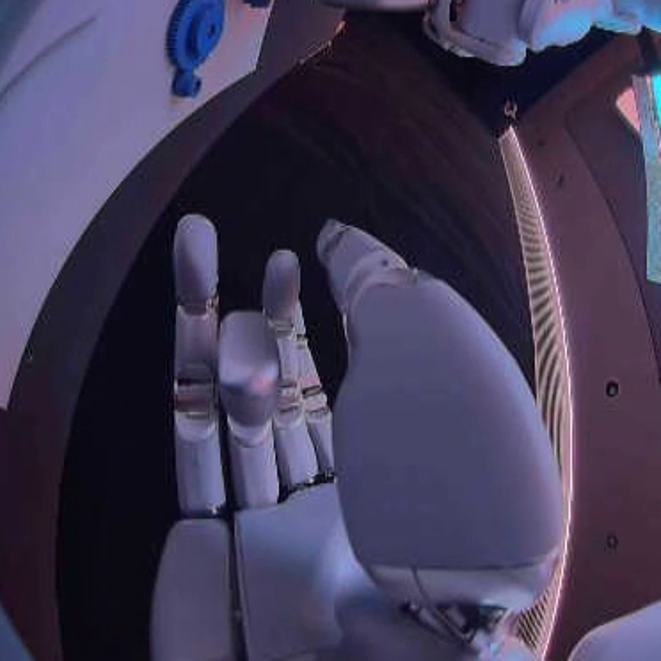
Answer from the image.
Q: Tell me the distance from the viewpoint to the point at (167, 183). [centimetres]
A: 22.5 cm.
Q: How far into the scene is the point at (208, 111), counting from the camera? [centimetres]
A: 22.8 cm.
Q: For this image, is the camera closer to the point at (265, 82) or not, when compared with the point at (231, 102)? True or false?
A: False.
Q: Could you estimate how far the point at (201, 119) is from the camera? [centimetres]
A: 22.5 cm.
